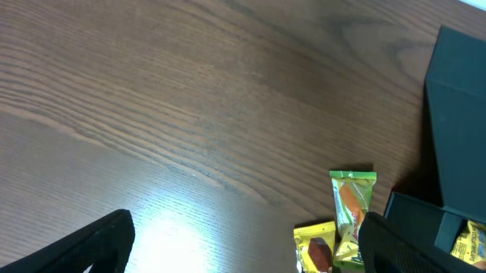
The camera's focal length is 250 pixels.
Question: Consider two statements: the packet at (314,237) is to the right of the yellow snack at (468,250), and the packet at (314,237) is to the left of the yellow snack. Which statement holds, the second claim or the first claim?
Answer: the second claim

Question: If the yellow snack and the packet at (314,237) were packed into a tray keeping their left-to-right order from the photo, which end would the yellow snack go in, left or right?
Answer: right

